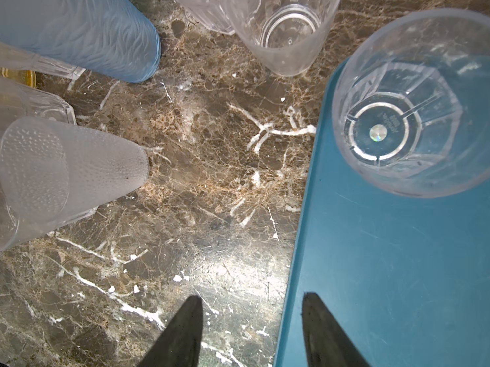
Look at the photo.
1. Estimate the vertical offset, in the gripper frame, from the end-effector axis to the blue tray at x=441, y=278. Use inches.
down by 2.7
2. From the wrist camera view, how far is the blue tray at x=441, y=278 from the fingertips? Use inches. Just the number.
7.5
